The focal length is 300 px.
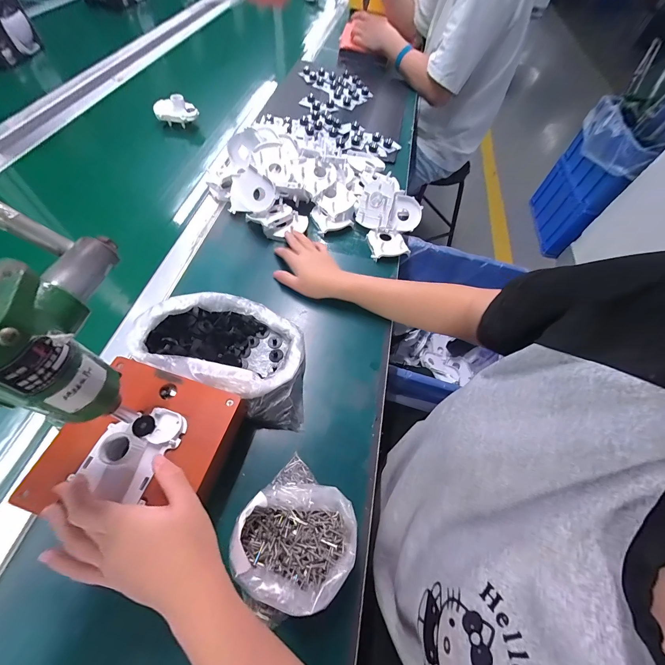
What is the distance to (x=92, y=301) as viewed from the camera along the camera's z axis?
965 millimetres

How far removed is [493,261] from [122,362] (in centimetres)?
80.4

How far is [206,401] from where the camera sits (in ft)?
1.05

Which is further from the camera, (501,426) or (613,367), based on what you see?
(501,426)

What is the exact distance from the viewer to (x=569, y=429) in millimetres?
203

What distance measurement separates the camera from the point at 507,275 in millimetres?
770

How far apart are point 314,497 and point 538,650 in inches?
7.35

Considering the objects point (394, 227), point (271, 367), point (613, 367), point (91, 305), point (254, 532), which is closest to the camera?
point (613, 367)

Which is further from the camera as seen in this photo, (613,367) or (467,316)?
(467,316)

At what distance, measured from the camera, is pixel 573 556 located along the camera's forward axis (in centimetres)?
17.8

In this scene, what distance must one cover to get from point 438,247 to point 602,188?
921 mm

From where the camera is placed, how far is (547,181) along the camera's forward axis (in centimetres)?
143.2

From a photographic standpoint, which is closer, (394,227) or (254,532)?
(254,532)

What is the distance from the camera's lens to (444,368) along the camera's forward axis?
868mm

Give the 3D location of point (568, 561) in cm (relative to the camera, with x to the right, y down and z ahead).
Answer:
(14.2, 13.8, 17.9)

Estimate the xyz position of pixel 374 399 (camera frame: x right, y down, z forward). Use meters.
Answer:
(0.058, 0.091, 0.404)

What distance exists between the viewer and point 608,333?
0.680 feet

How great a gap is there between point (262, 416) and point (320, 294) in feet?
0.69

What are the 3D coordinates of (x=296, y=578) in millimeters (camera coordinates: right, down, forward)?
(-33, 224, 270)

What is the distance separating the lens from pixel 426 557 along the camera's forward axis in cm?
27.4

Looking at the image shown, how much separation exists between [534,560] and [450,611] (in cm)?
7.2

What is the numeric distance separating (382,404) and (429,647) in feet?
0.75

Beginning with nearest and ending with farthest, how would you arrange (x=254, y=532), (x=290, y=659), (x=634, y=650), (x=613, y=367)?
(x=634, y=650) → (x=613, y=367) → (x=290, y=659) → (x=254, y=532)
